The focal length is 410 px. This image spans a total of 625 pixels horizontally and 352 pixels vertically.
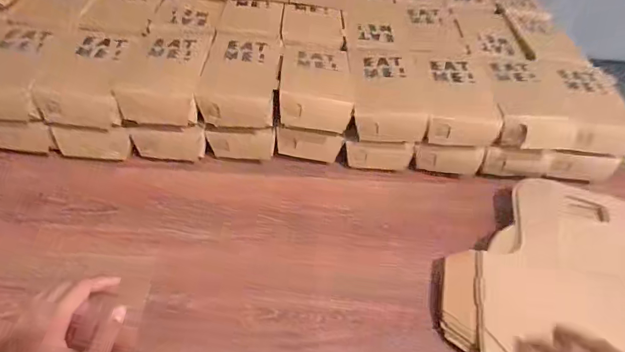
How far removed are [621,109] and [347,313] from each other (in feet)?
1.44

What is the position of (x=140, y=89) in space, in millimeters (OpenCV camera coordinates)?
(-199, -100, 473)

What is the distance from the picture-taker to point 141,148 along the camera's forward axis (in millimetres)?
515

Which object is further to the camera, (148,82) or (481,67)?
(481,67)

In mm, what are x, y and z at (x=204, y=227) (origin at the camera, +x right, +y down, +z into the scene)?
(-127, 61, 481)

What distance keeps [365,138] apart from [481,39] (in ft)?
0.92

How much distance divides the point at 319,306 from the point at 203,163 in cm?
24.1

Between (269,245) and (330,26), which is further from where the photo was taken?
(330,26)

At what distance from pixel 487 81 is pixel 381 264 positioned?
281mm

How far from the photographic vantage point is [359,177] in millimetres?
561

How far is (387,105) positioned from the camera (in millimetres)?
507

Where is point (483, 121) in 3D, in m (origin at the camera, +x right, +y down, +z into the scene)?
(0.211, -0.067, 0.511)

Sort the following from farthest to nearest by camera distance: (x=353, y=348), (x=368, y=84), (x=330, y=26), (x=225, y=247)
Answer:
(x=330, y=26)
(x=368, y=84)
(x=225, y=247)
(x=353, y=348)

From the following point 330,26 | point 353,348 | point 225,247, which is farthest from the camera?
point 330,26

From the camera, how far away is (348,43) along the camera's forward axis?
59.3cm

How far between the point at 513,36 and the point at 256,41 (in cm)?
40.7

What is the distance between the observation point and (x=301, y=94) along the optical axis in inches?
19.35

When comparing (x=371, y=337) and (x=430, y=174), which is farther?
(x=430, y=174)

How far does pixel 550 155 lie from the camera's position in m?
0.54

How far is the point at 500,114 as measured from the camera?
1.668 ft

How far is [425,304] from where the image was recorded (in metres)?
0.44

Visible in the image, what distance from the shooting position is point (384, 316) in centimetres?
42.9

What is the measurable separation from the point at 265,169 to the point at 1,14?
398 mm
